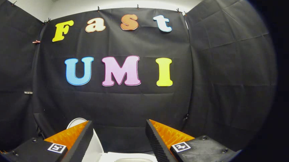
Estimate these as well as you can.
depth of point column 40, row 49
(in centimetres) 80.0 centimetres
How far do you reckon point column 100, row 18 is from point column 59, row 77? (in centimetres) 88.0 centimetres
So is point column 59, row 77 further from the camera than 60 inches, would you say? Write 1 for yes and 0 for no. 0
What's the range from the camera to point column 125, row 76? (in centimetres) 92.5 centimetres
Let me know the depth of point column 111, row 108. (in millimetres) 871 millimetres
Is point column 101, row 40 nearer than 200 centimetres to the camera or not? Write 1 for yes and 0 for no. 1
